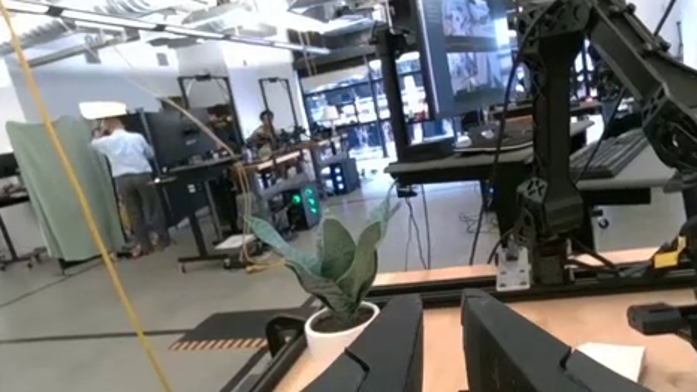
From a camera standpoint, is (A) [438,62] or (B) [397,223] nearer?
(A) [438,62]

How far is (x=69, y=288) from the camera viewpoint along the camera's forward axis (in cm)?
497.6

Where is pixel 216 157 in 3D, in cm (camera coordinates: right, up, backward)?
(-123.5, 35.3, -473.3)

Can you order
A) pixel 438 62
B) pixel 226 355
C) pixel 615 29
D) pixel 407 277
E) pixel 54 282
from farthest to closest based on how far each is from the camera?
pixel 54 282
pixel 226 355
pixel 438 62
pixel 407 277
pixel 615 29

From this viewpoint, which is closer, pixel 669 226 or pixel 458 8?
pixel 458 8

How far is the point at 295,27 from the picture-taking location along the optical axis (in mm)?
5606

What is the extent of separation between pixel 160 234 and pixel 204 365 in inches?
115.74

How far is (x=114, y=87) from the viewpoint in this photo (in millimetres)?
5662

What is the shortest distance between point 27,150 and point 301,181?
8.845ft

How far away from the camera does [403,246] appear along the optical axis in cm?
359.4

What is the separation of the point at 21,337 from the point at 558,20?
436.0 cm

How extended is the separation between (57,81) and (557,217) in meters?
6.048

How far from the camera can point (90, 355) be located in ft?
10.323

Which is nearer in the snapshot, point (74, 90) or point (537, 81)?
point (537, 81)

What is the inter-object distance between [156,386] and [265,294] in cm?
112.8

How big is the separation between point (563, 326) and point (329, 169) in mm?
4708

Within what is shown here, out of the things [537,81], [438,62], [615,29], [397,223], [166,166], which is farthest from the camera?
[166,166]

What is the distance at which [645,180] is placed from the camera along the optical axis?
0.974 metres

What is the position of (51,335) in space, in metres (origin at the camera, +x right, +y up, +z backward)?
(-2.148, -1.023, -3.659)

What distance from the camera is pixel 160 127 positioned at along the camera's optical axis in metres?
4.680

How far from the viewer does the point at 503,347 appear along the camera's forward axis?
0.242ft

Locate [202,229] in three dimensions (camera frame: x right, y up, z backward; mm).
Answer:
(-1472, -351, -5085)

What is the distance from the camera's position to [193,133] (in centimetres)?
480.5
